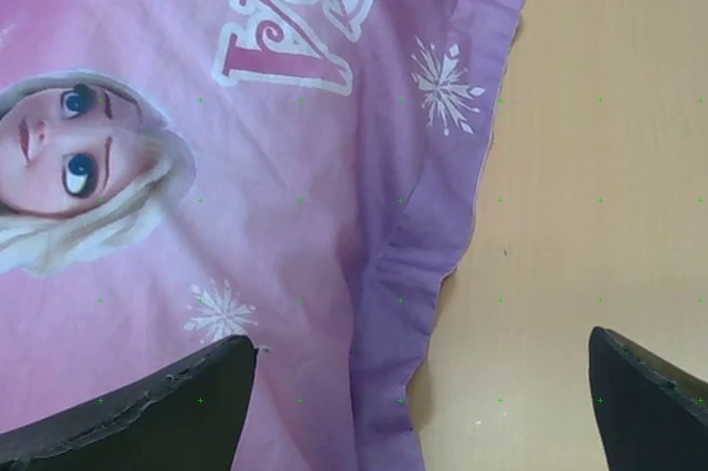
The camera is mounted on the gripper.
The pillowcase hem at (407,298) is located 216 millimeters from the end effector's fingertips.
